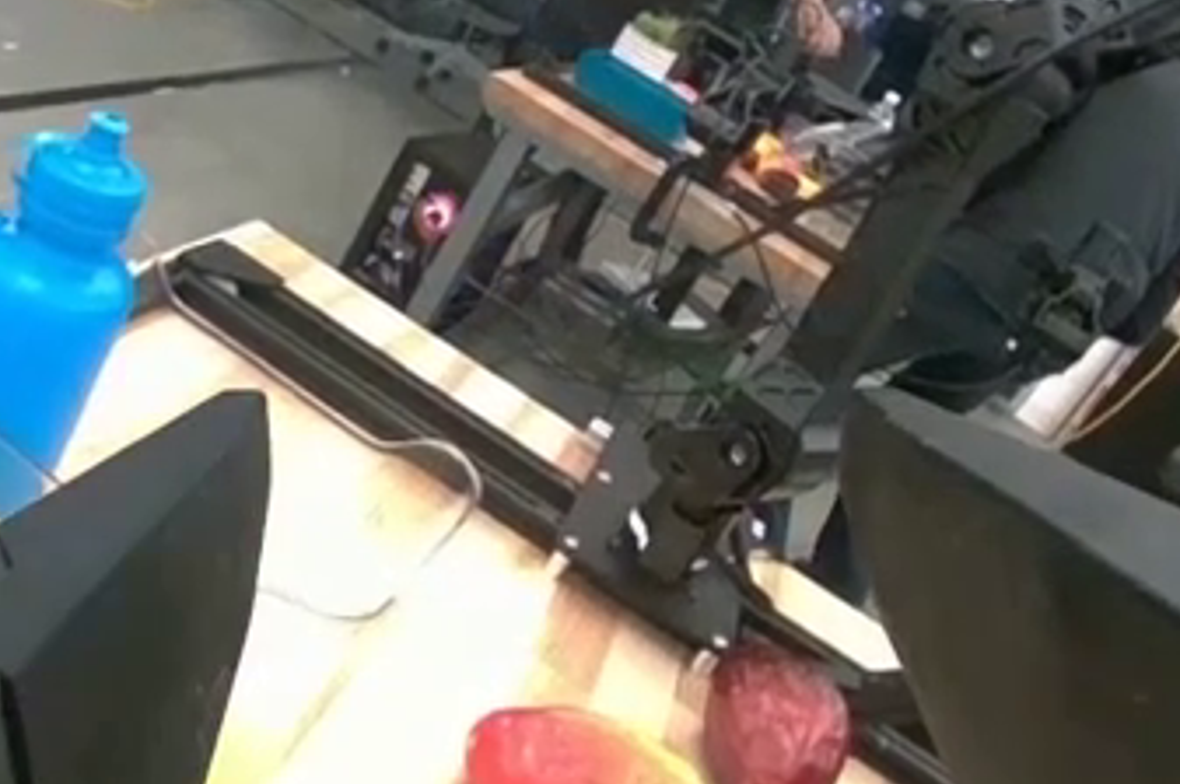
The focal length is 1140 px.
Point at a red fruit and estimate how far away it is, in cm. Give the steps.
Location: (575, 778)
Opposite edges: (467, 780), (695, 780)
Span in the image = 695 - 467 = 228 px
Physical span ~ 10.8 cm
Distance from the camera = focal length * physical span / span in the image = 1140 * 10.8 / 228 = 54.0 cm
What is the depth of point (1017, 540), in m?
0.079
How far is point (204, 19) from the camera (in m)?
4.455
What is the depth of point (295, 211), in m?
3.297
